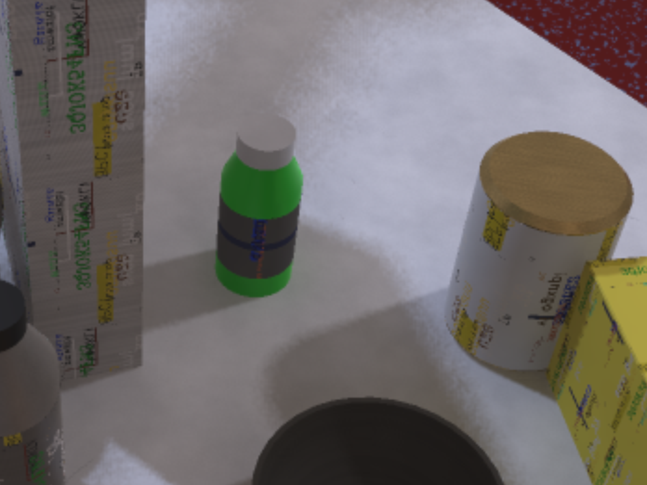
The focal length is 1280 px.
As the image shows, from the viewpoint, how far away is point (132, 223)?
593 mm

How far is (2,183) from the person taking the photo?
2.170ft

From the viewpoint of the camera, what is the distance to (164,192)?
765 millimetres

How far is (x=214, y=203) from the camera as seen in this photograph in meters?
0.763

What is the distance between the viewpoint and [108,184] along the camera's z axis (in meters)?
0.571

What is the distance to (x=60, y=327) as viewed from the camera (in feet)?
2.057

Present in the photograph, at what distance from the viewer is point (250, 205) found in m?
0.664

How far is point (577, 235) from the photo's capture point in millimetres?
620

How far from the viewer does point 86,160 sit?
0.556 meters
